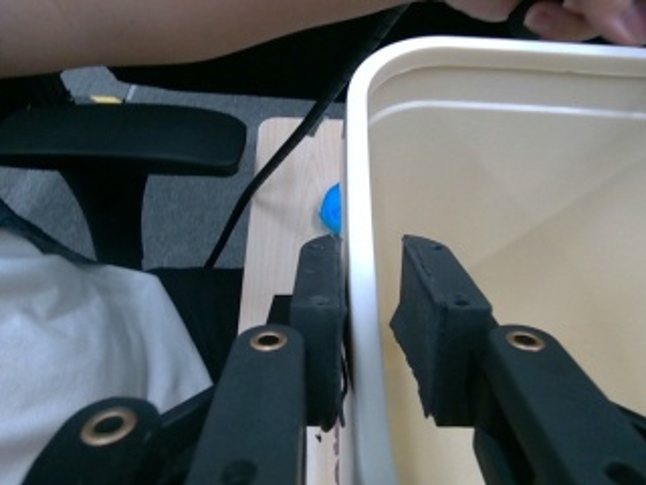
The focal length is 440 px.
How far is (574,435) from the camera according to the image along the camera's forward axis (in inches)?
2.04

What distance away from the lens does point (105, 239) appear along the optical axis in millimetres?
562

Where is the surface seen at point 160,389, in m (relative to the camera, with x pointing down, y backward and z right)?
(0.132, -0.398, -0.147)

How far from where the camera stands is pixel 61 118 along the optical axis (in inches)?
18.38

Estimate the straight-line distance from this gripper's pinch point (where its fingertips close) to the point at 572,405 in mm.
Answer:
61

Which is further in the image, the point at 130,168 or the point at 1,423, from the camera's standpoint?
the point at 130,168

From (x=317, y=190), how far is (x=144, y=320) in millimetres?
234

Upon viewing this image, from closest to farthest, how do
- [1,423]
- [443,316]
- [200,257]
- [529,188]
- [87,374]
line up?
[443,316] < [529,188] < [1,423] < [87,374] < [200,257]

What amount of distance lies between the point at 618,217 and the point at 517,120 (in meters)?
0.076

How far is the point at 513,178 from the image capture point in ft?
0.655

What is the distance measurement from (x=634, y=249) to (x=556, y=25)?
4.51 inches

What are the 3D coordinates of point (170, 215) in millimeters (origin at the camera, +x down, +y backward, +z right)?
(-78, -1256, -433)

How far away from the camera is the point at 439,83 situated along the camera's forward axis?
0.574ft

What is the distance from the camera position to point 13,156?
44.5cm

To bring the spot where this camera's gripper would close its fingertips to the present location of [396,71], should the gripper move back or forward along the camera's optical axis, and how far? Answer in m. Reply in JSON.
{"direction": "forward", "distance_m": 0.054}

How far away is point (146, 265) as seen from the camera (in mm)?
1161

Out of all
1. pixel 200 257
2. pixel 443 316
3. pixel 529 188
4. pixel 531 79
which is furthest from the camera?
pixel 200 257

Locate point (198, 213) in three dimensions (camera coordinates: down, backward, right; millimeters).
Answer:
(-84, -1265, -355)

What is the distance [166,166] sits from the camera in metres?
0.443

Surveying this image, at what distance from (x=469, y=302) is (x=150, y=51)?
339mm

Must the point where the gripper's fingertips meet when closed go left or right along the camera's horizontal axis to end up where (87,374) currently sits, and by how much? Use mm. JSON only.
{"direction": "left", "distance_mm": 184}

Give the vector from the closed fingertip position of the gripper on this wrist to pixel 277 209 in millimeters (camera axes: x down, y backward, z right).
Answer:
(-44, -387, -63)

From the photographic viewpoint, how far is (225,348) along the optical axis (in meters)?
0.464

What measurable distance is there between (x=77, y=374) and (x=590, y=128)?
0.348 metres

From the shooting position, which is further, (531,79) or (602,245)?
(602,245)

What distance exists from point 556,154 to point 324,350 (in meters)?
0.164

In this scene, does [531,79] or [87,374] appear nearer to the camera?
[531,79]
